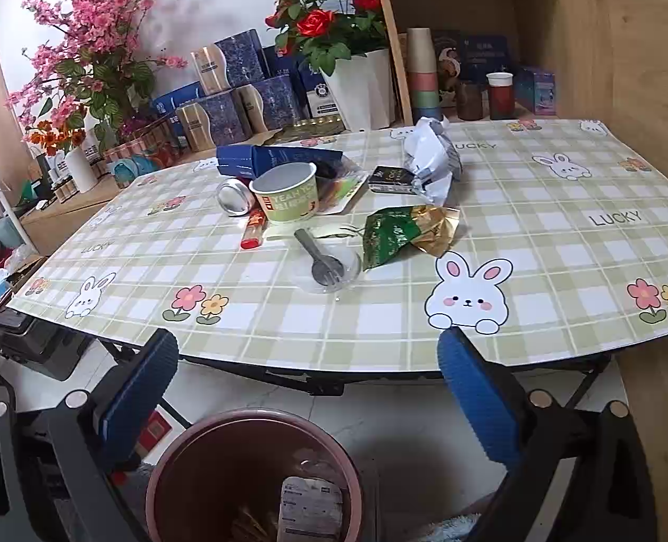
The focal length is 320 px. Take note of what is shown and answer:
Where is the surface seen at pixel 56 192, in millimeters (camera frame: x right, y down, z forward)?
(-1257, -327, 1040)

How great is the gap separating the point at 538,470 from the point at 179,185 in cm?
73.0

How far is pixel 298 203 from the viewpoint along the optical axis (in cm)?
38.3

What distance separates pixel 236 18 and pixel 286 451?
121.1 cm

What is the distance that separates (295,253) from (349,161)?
0.247 meters

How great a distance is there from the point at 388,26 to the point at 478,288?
562 millimetres

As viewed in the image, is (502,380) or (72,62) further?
(72,62)

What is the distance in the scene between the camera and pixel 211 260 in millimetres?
378

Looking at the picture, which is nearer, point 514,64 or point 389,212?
point 389,212

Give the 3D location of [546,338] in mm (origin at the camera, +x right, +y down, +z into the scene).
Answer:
(163, 55, 206)

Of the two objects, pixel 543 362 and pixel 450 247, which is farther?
pixel 450 247

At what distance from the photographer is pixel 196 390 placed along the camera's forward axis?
31.98 inches

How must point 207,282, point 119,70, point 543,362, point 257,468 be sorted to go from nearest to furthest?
point 543,362, point 207,282, point 257,468, point 119,70

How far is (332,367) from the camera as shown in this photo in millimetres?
236

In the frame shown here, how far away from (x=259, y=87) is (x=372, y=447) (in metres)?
0.994

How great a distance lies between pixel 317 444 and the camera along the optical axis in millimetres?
356

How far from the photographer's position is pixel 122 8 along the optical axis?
60.6 cm

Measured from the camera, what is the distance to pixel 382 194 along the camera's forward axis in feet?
1.369

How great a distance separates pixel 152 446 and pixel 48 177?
5.195ft

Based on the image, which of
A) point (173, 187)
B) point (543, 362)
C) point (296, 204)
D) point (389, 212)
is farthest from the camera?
point (173, 187)

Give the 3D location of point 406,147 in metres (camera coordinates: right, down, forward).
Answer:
(0.093, -0.152, 0.377)

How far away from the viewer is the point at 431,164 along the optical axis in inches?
12.97

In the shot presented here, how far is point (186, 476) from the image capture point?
0.348m
